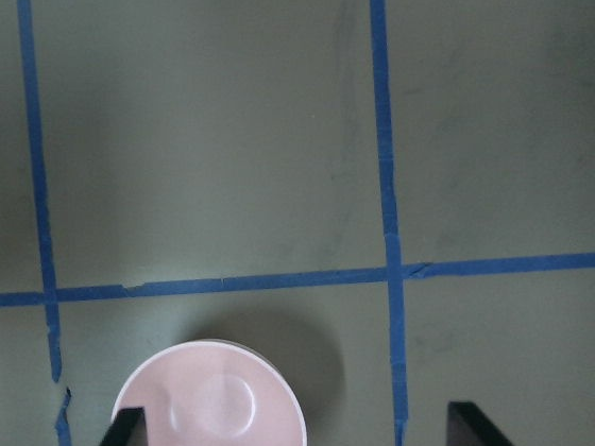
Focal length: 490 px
- tip-to-pink bowl at (225,422) offset: 3.5 centimetres left; 9.0 centimetres down; 17.6 centimetres forward
